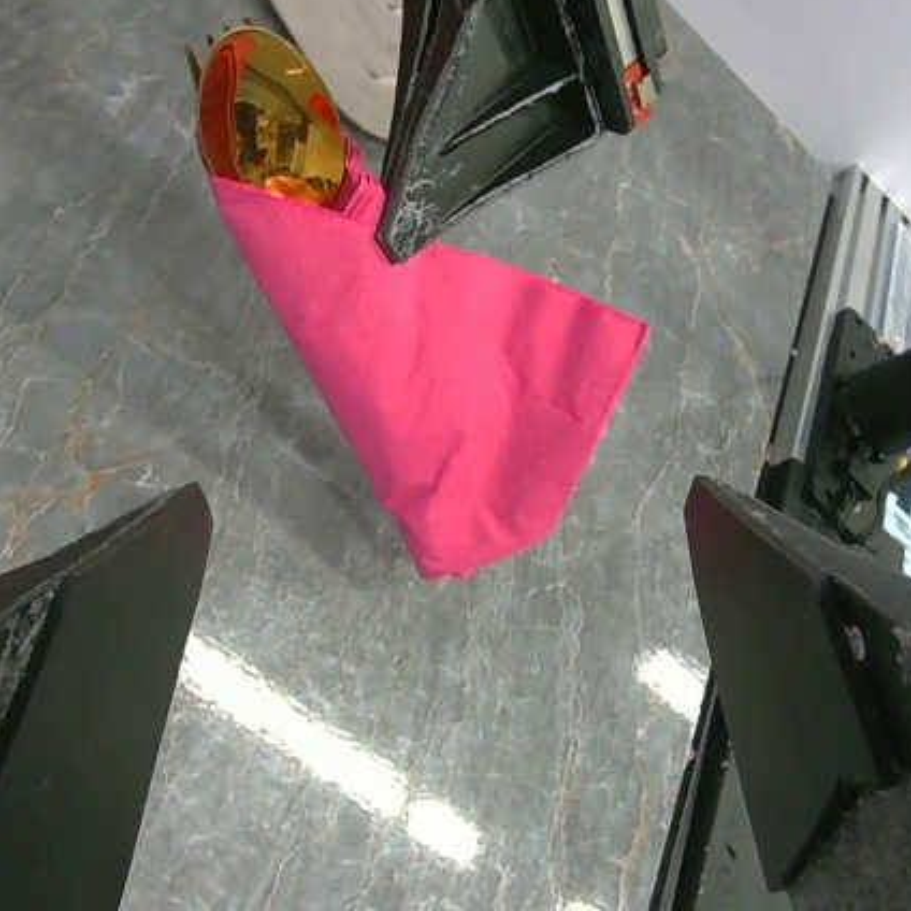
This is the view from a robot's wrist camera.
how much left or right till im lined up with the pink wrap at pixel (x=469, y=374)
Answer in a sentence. The sideways correction needed to align the end effector with the pink wrap is 0.7 centimetres right.
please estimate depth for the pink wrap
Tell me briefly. The pink wrap is at a depth of 28.7 centimetres.
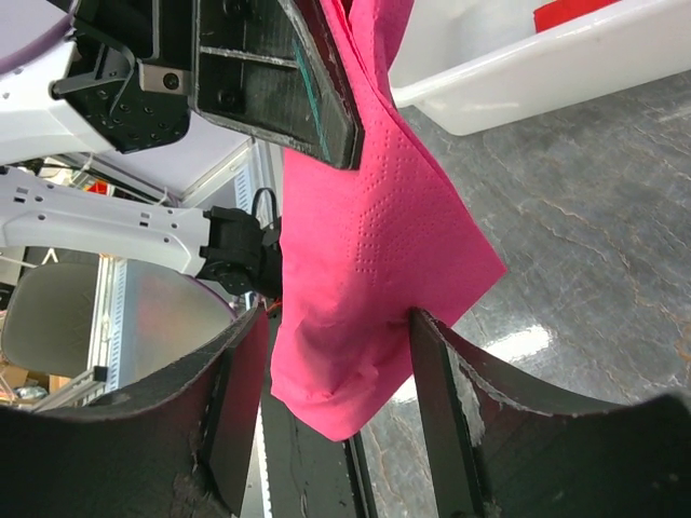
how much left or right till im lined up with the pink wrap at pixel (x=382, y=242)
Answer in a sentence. The sideways correction needed to align the end effector with the pink wrap is 1.4 centimetres right.
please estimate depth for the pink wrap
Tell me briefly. The pink wrap is at a depth of 12.6 centimetres.
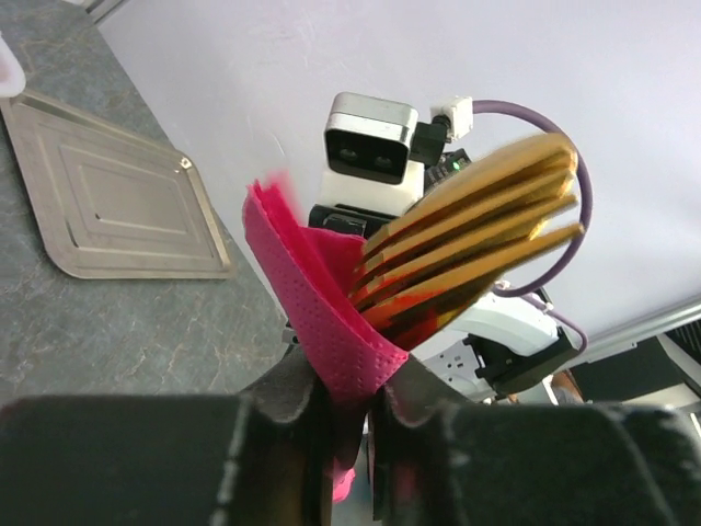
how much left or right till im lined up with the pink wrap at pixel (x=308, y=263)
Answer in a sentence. The sideways correction needed to align the end effector with the pink wrap is 0.9 centimetres left.
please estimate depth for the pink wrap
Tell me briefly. The pink wrap is at a depth of 9.4 centimetres.
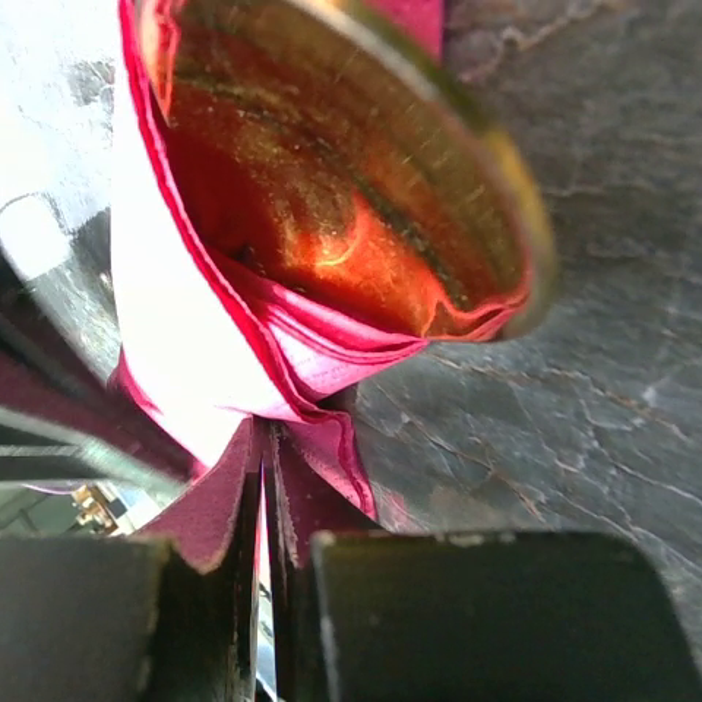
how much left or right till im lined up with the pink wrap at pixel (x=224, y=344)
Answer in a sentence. The sideways correction needed to align the end effector with the pink wrap is 0.8 centimetres left.
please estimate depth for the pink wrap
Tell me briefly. The pink wrap is at a depth of 11.8 centimetres.
